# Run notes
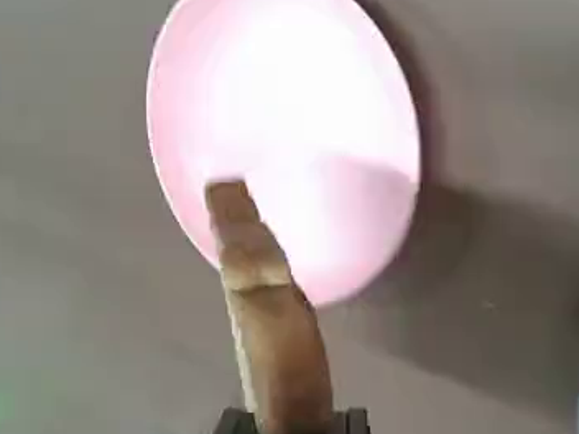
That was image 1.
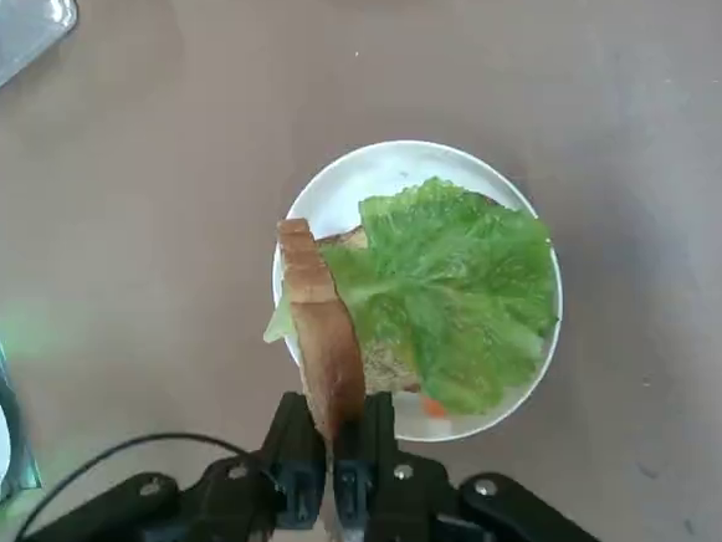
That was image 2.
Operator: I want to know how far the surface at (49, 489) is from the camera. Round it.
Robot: 52 centimetres
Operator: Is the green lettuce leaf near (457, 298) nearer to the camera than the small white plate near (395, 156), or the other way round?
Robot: The green lettuce leaf
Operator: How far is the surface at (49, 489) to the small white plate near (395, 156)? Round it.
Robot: 53 centimetres
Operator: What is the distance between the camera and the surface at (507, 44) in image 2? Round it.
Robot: 26 centimetres
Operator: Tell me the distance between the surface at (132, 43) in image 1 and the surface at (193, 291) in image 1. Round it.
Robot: 19 centimetres
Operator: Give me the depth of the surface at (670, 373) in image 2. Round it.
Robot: 25 centimetres
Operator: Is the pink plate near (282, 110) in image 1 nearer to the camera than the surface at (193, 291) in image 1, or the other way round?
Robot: The pink plate near (282, 110) in image 1
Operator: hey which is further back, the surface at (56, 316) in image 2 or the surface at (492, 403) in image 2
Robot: The surface at (56, 316) in image 2
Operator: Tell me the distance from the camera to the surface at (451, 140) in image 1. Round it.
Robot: 33 centimetres
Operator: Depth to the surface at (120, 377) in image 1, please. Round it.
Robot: 59 centimetres
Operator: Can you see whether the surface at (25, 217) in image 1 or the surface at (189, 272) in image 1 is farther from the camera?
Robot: The surface at (25, 217) in image 1
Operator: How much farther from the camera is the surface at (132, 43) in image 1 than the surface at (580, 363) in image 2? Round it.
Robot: 19 centimetres
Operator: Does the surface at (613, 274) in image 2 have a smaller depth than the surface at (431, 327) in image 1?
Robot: Yes
